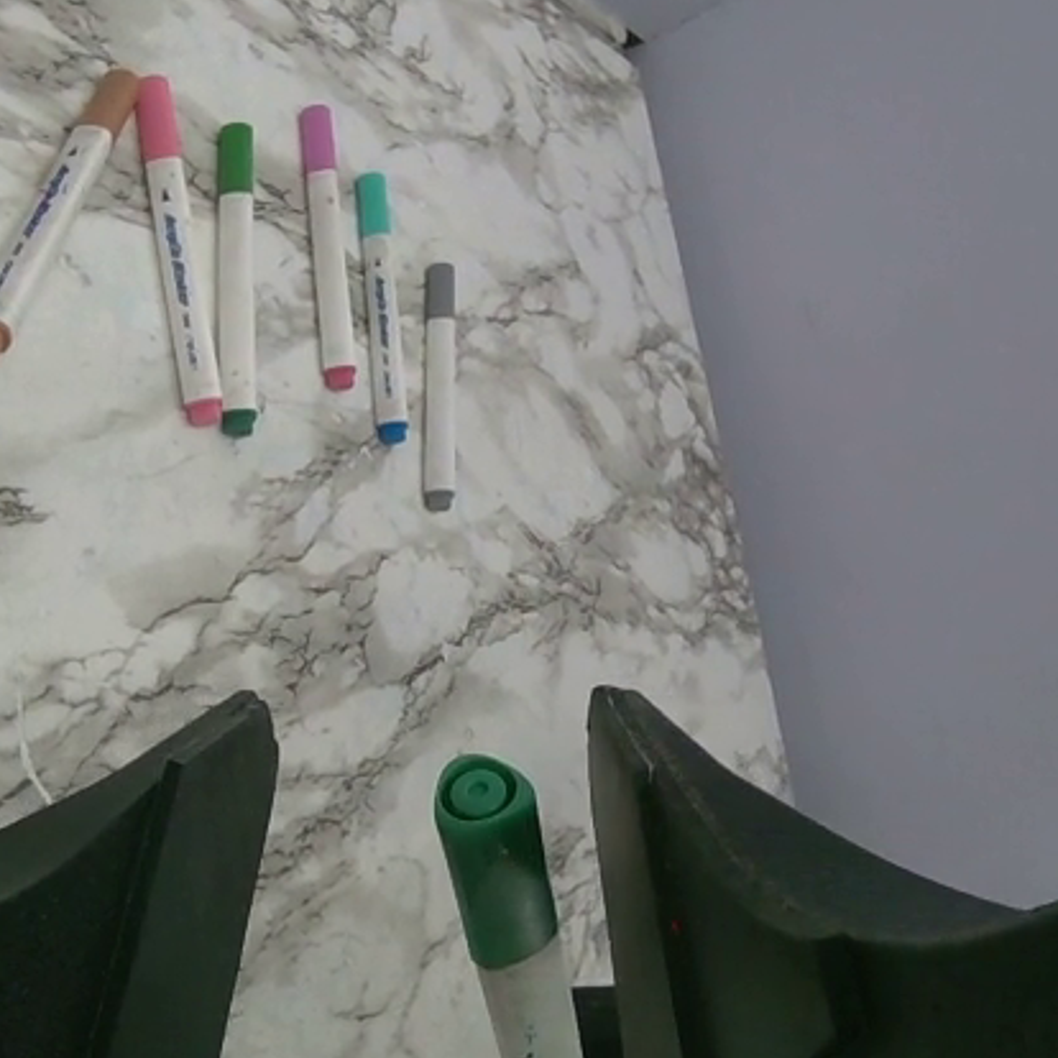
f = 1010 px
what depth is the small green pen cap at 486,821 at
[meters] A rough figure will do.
0.12 m
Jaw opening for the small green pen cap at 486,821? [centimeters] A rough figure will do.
1 cm
